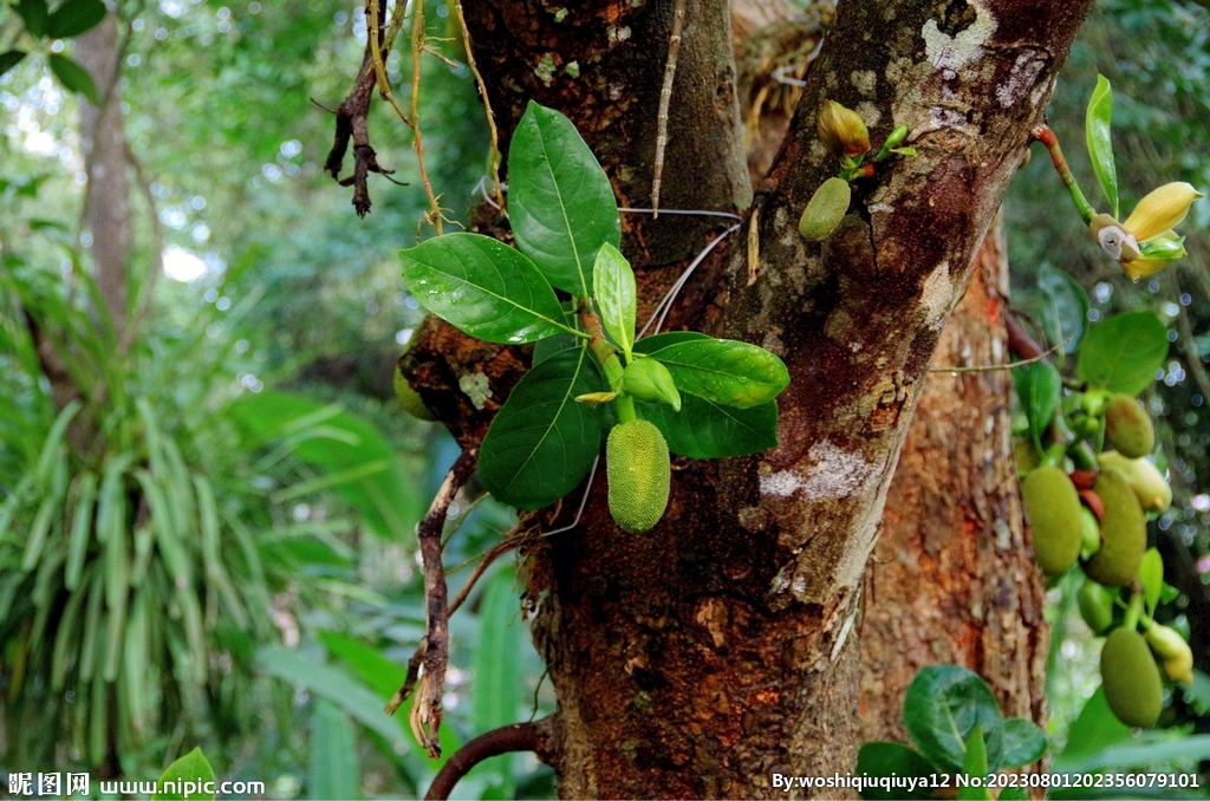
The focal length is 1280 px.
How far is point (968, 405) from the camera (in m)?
0.899
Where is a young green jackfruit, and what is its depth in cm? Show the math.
Location: (1117, 533)
Edges: (1116, 586), (1118, 471)
Span in pixels = √((1118 − 1116)² + (586 − 471)²) = 115 px
Actual span ≈ 7.6 cm
Depth = focal length × actual span / span in pixels = 1280 × 7.6 / 115 = 84.6 cm
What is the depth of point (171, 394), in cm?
187.7
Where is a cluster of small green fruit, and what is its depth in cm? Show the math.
Location: (1111, 551)
Edges: (1085, 394), (1145, 724)
Span in pixels = √((1145 − 1085)² + (724 − 394)²) = 335 px
Actual span ≈ 22.7 cm
Depth = focal length × actual span / span in pixels = 1280 × 22.7 / 335 = 86.7 cm
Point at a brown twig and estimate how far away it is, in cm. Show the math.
Location: (434, 614)
Edges: (429, 755), (464, 450)
Span in pixels = √((464 − 429)² + (755 − 450)²) = 307 px
Actual span ≈ 15.4 cm
Depth = focal length × actual span / span in pixels = 1280 × 15.4 / 307 = 64.2 cm
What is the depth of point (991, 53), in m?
0.580
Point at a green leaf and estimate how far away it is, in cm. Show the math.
Location: (337, 455)
Edges: (247, 395), (421, 515)
Span in pixels = √((421 − 247)² + (515 − 395)²) = 211 px
Actual span ≈ 35.8 cm
Depth = focal length × actual span / span in pixels = 1280 × 35.8 / 211 = 217.2 cm
